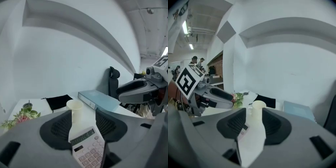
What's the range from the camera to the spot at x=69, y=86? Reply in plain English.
The depth is 520 mm.
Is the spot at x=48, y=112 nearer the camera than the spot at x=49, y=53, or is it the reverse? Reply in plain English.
The spot at x=48, y=112, by the look of it.
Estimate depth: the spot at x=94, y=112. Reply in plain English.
It's about 334 mm away.
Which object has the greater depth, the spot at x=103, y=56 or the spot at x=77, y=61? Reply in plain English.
The farther one is the spot at x=103, y=56.
